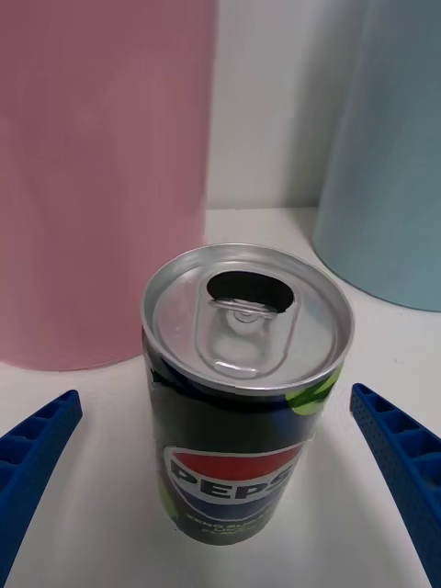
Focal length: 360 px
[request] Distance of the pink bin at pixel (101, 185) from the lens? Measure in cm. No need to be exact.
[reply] Depth: 14 cm.
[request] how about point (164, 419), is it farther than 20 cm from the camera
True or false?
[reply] False.
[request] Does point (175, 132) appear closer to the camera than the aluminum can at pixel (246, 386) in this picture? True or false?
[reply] False.
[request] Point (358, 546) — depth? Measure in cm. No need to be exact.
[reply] I'd estimate 14 cm.
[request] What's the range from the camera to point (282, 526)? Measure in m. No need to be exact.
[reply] Estimated at 0.14 m.
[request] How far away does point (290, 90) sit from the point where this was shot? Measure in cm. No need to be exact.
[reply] Depth: 29 cm.
